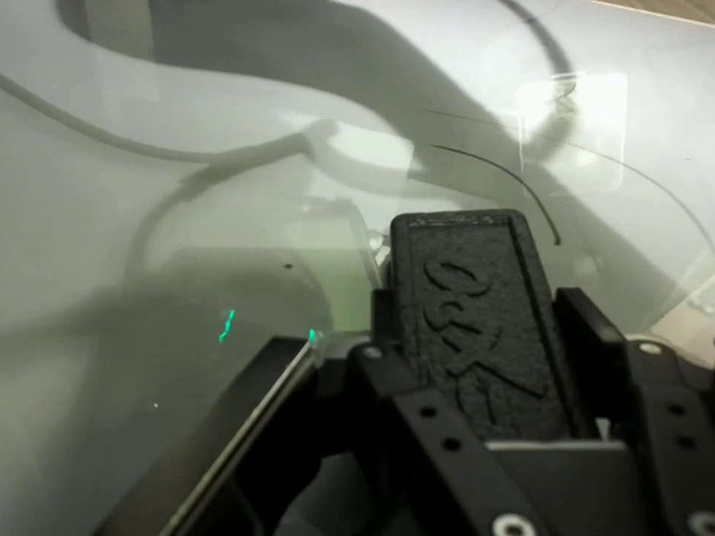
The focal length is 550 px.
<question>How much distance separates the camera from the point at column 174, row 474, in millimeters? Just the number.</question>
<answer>87</answer>
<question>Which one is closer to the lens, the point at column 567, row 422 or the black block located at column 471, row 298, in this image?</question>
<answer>point at column 567, row 422</answer>
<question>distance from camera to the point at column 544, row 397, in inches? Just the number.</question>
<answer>5.5</answer>
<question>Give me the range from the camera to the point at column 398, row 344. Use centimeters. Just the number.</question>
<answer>13.0</answer>
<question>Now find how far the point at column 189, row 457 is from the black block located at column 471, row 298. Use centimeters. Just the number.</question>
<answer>9.8</answer>
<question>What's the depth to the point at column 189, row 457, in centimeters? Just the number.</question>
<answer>9.1</answer>
